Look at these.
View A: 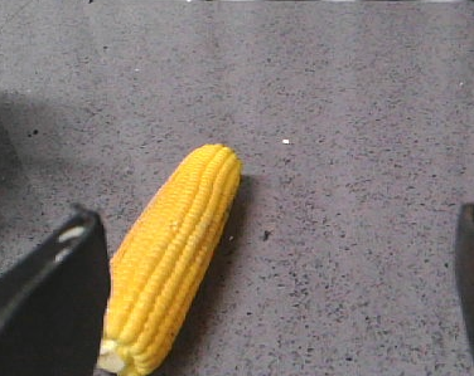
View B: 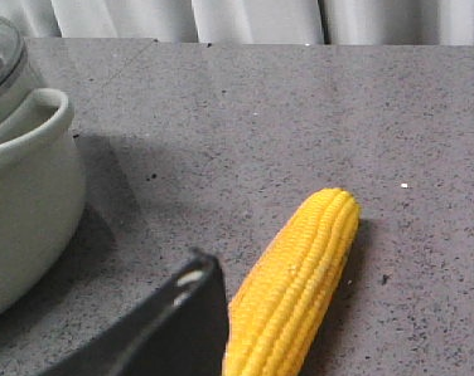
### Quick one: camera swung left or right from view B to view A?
right

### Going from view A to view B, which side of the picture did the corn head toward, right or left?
right

